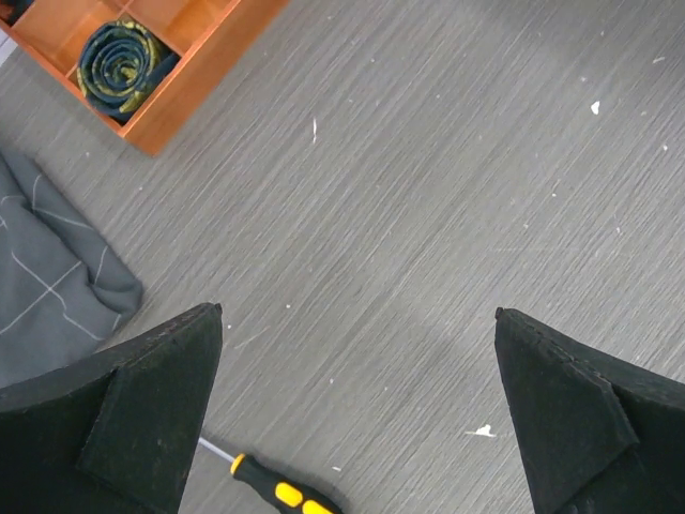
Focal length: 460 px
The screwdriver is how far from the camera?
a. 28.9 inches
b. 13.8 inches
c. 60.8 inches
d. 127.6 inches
b
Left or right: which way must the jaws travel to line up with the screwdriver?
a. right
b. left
b
